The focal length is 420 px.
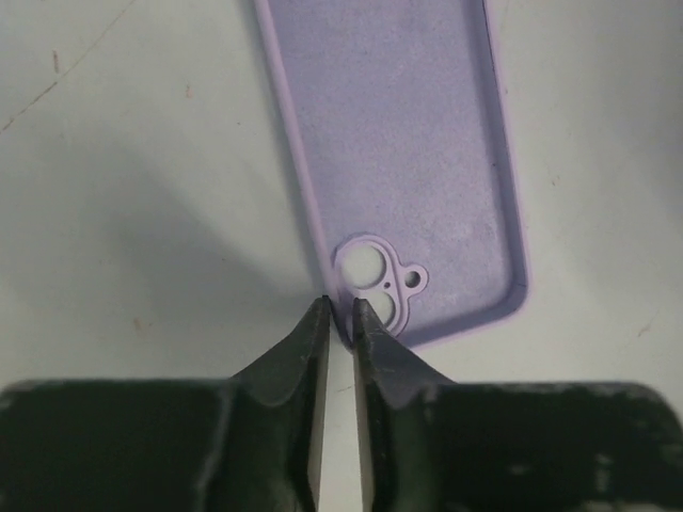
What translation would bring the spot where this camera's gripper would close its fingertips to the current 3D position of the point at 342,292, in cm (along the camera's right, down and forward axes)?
(0.1, -0.5, 0.3)

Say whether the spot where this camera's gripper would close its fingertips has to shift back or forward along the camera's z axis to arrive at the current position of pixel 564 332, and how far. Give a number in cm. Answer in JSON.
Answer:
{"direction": "forward", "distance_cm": 2.8}

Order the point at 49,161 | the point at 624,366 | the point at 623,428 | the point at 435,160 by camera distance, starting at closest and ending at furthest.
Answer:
the point at 623,428 → the point at 49,161 → the point at 435,160 → the point at 624,366

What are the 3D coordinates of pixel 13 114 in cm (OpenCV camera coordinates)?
(-9.8, -4.3, 12.2)

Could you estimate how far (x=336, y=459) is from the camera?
0.163 m

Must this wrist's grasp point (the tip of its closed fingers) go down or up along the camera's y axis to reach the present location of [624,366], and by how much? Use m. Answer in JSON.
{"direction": "down", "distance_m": 0.031}

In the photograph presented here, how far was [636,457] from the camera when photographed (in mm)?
30

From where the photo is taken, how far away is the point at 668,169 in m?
0.176

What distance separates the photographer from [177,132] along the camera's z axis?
13.2 centimetres

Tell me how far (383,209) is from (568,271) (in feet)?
0.280

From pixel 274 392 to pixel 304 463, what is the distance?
0.64 inches

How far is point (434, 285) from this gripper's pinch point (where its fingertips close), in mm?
39

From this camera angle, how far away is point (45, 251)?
0.129 metres

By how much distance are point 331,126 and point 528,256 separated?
0.309 ft

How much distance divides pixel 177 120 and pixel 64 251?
0.055 metres

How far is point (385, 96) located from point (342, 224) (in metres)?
0.047

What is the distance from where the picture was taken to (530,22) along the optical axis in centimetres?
15.2

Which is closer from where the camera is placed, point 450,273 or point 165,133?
point 165,133

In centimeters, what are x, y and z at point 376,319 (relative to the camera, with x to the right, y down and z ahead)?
(0.9, 1.7, 11.9)

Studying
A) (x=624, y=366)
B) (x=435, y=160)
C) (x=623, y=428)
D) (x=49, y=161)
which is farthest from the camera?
(x=624, y=366)

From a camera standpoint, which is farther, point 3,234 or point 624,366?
point 624,366

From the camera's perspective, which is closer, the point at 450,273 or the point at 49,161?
the point at 49,161

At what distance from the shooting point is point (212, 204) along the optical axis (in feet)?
0.453

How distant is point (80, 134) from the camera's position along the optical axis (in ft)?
0.415

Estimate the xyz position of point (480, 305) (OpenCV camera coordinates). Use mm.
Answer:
(54, 19, 166)

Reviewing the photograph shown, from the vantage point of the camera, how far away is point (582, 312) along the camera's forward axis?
178 millimetres

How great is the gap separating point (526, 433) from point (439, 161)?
133 millimetres
